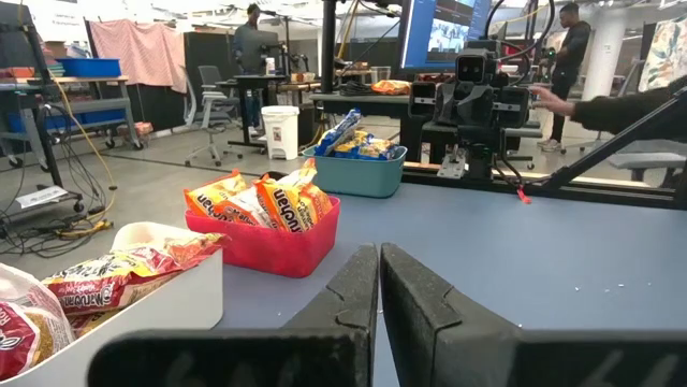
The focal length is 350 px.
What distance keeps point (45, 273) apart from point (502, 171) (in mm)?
2401

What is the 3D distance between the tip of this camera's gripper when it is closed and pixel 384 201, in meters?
0.562

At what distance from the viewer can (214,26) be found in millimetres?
5270

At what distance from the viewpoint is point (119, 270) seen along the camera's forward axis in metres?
0.267

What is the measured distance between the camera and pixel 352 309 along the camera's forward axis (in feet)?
0.212

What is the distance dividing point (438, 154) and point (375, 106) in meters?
0.269

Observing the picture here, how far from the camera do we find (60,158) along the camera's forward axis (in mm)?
3628

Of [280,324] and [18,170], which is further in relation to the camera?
[18,170]

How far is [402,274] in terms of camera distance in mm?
81

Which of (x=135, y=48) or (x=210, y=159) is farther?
(x=135, y=48)

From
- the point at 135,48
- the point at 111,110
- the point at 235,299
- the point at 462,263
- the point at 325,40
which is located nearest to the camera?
the point at 235,299

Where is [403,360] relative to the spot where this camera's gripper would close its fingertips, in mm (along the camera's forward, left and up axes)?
(-32, -3, -18)

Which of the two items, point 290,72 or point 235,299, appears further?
point 290,72

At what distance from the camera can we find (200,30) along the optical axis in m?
5.171

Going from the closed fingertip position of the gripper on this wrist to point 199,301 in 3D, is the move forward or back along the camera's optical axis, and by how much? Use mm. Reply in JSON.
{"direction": "forward", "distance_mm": 213}

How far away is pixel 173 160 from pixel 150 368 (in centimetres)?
455.6

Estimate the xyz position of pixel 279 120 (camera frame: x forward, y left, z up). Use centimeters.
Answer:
(396.6, 76.4, 86.3)

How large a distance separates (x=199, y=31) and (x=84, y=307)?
18.930 feet

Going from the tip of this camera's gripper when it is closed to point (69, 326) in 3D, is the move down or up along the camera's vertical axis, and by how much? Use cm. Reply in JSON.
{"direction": "down", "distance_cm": 7.3}

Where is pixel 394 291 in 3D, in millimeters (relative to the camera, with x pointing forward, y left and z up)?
(83, -11, -23)

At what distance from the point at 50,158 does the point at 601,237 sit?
3634 millimetres

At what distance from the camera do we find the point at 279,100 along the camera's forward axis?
487.1 centimetres

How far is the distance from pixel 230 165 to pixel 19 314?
12.970 feet

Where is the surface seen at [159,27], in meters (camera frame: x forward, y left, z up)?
(5.170, 2.811, 2.539)

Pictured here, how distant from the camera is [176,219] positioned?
2627 mm

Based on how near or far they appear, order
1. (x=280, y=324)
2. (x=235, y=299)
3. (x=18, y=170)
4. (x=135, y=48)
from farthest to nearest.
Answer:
(x=135, y=48), (x=18, y=170), (x=235, y=299), (x=280, y=324)

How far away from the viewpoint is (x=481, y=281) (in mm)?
418
